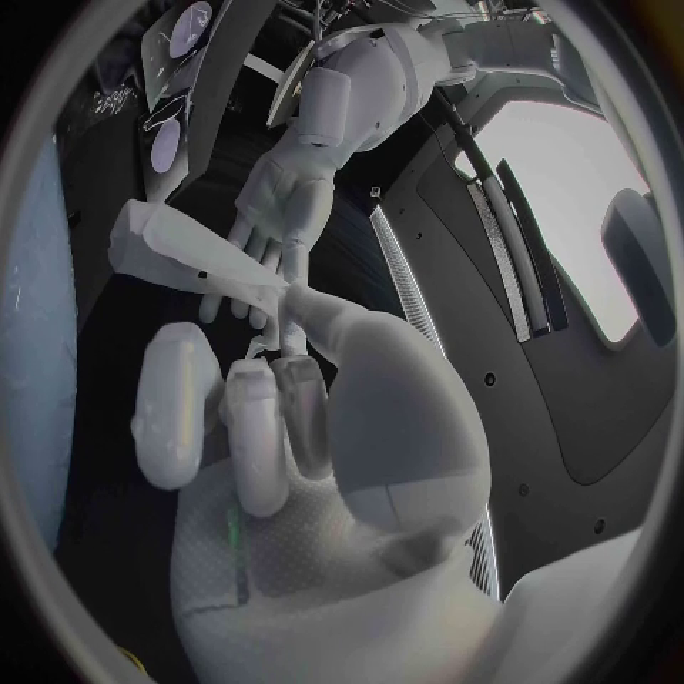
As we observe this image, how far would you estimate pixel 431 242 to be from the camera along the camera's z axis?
1645mm

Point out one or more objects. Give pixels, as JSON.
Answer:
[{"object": "mask", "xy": [177, 255]}]

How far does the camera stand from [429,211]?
68.02 inches

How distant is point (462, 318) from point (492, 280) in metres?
0.344

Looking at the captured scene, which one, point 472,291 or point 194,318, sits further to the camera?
point 472,291

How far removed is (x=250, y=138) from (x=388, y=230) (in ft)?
5.623

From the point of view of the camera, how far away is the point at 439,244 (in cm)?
156.6

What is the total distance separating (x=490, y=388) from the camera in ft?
3.385

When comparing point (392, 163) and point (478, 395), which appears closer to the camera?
point (478, 395)

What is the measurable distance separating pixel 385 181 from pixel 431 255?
131.3 centimetres

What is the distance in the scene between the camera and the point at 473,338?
119.3 cm

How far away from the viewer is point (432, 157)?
1827 mm

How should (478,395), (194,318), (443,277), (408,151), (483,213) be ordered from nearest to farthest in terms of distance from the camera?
(483,213) < (194,318) < (478,395) < (443,277) < (408,151)

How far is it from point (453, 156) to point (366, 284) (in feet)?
5.903

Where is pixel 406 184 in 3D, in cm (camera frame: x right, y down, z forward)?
(91.0, -163.3, 207.6)

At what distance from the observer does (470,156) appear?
1.211ft

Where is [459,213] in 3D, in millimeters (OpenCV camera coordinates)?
(1166, -978, 1446)

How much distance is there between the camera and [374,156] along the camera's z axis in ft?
6.631
